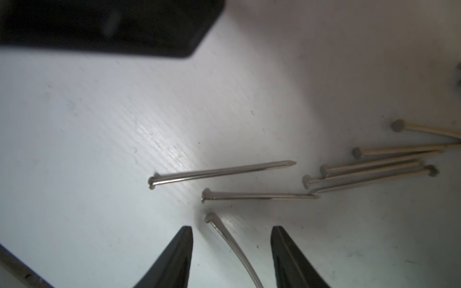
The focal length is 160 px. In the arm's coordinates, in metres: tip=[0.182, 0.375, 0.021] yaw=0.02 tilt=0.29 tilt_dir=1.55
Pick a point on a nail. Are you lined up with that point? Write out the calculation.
Nail: at (157, 179)
Where the gripper would land: (231, 223)
Offset right in the image ≈ -0.044 m
Offset up in the image ≈ 0.029 m
Image right, in the arm's axes = (cos(yaw), sin(yaw)) = (cos(0.02), sin(0.02)) = (1.000, 0.020)
Image up, in the arm's axes = (-sin(yaw), cos(yaw)) = (-0.020, 1.000)
Move = offset right × image right + offset up × image up = -0.044 × (1.000, 0.020) + 0.029 × (-0.020, 1.000) = (-0.045, 0.028) m
New position = tip + move = (0.182, 0.375) + (-0.045, 0.028) = (0.137, 0.403) m
Length of the move = √((-0.045)² + 0.028²) = 0.053 m
Lined up (within 0.02 m)? 0.053 ≥ 0.02, so no
